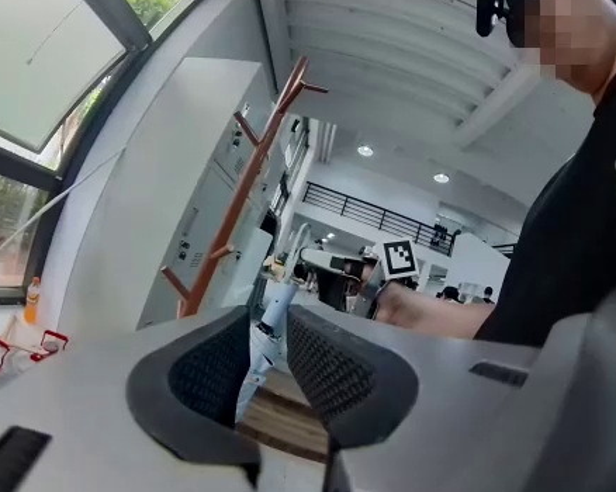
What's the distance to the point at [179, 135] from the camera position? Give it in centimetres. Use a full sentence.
From where the picture was taken, the point at [179, 135] is about 62.2 centimetres away.

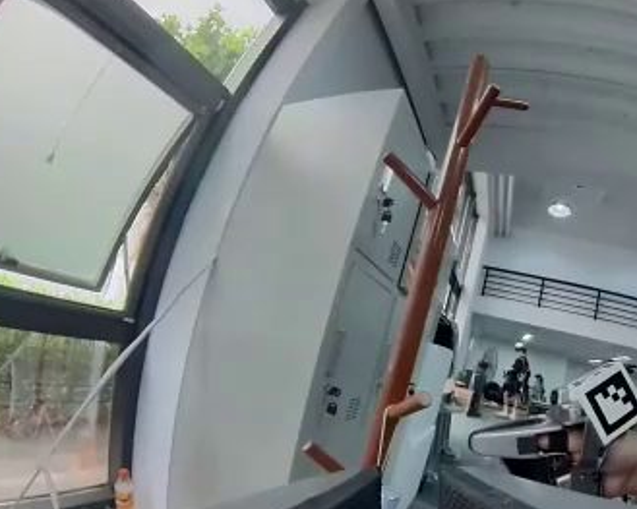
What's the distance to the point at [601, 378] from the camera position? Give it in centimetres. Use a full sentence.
From where the picture was taken, the point at [601, 378] is about 18.2 centimetres away.

